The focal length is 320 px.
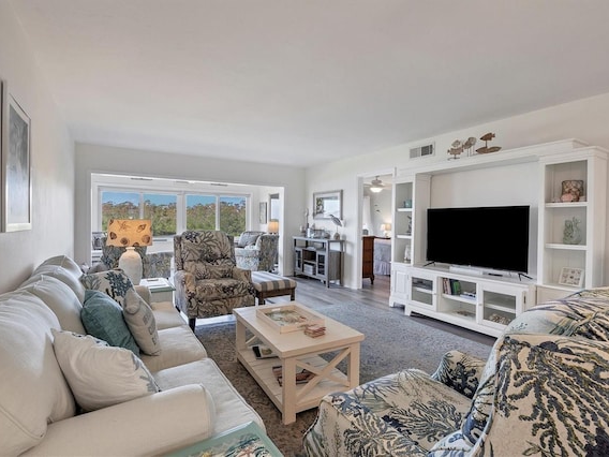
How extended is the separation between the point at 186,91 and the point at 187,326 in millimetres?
2054

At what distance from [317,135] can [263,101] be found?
1322 millimetres

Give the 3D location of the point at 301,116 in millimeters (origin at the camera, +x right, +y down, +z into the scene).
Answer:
(-29, -1236, 3506)

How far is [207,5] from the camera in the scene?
5.66 feet

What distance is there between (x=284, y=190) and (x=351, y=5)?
5.03m

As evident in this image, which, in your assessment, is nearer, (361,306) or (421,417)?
(421,417)

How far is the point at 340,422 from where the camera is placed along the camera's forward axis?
107 centimetres

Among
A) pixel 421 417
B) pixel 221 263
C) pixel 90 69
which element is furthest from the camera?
pixel 221 263

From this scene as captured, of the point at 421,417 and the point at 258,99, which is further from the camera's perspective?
the point at 258,99

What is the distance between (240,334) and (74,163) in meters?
4.12

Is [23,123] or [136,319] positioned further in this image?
[23,123]

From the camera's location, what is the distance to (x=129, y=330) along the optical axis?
1.63 meters

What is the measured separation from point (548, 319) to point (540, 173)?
9.56 feet

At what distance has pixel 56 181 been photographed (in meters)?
3.23

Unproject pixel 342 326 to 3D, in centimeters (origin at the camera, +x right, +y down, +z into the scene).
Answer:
(28, 72, 232)

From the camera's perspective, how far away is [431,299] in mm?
4053

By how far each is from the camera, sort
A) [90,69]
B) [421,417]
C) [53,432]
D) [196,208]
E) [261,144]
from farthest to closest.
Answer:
[196,208]
[261,144]
[90,69]
[421,417]
[53,432]

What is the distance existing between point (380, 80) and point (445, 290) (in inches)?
100.0

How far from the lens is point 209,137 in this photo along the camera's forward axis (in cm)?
447

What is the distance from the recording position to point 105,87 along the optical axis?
2828 millimetres

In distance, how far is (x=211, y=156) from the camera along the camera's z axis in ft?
18.7

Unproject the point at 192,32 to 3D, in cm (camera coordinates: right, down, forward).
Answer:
(-70, -122, 198)

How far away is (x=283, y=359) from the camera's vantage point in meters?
1.88
